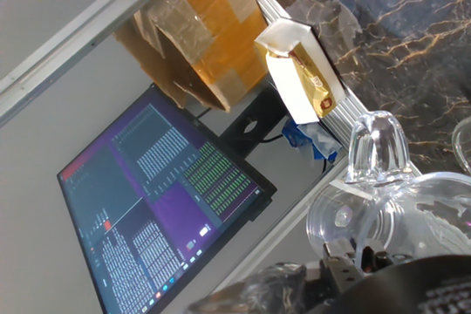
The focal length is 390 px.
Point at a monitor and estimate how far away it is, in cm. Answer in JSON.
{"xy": [163, 193], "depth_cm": 71.1}
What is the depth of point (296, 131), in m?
0.804
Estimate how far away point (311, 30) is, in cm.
50.0
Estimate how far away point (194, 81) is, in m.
0.653
